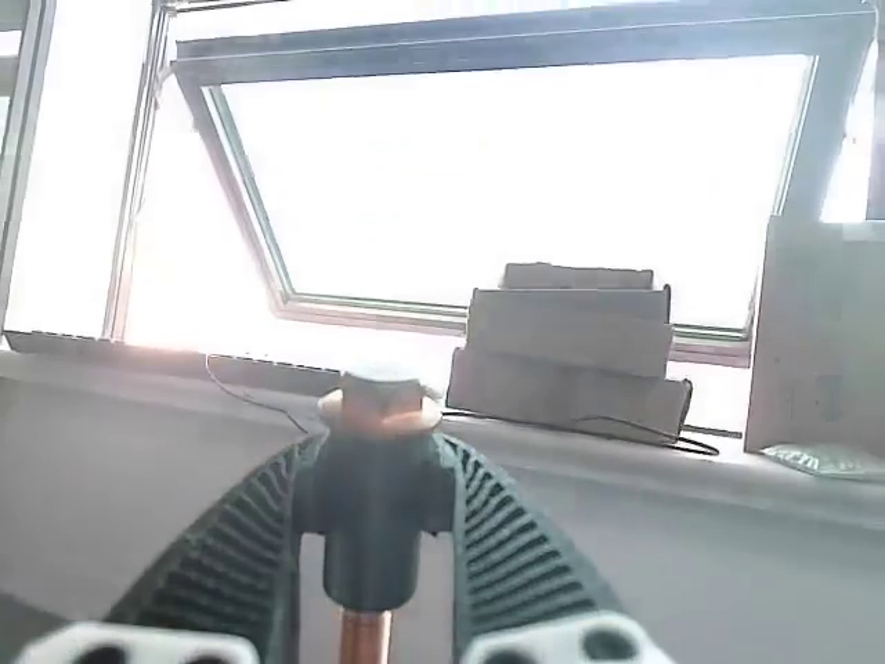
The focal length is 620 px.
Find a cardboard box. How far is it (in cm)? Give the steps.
Location: (492, 383)
Opposite edges: (451, 378), (684, 414)
Size in pixels = sqrt((684 - 451)^2 + (414 - 378)^2) = 236 px
Actual size ≈ 18.1 cm
Depth = focal length * actual size / size in pixels = 620 * 18.1 / 236 = 47.6 cm
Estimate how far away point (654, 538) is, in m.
0.467
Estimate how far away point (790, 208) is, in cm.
58.0
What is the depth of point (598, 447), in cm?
46.0
